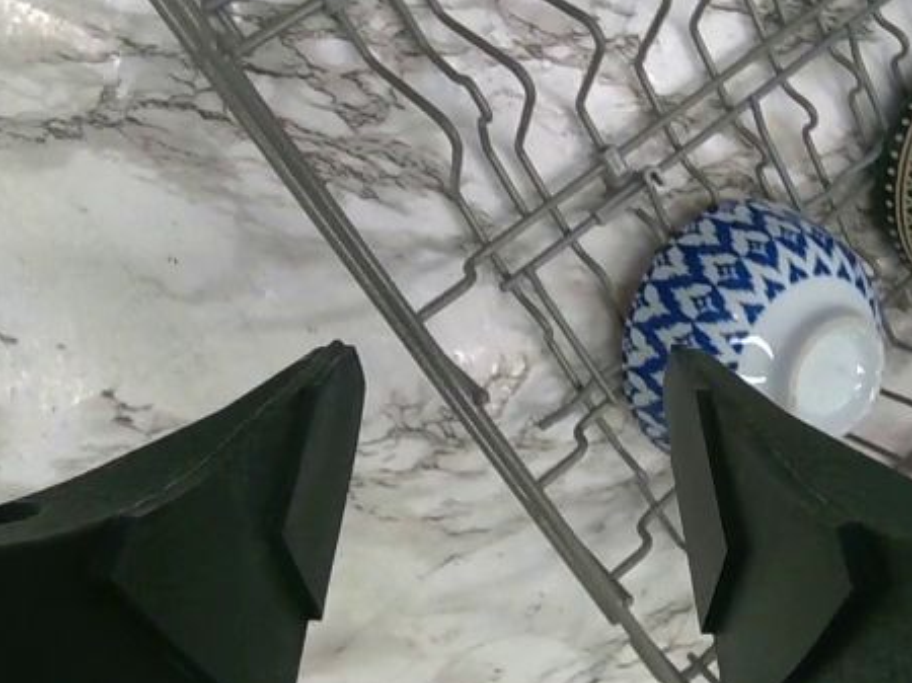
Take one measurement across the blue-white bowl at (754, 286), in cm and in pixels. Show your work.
True size ≈ 9.8 cm
Edges: (624, 331), (879, 311)
Size in the image = √((879 - 624)² + (331 - 311)²) = 256 px
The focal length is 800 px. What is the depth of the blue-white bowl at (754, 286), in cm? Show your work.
Depth = focal length · true size / size in the image = 800 · 9.8 / 256 = 30.6 cm
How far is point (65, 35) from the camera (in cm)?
22.8
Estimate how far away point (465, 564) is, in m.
0.323
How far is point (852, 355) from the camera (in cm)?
29.4
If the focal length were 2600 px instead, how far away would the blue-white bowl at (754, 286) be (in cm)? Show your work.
Depth = focal length · true size / size in the image = 2600 · 9.8 / 256 = 99.5 cm
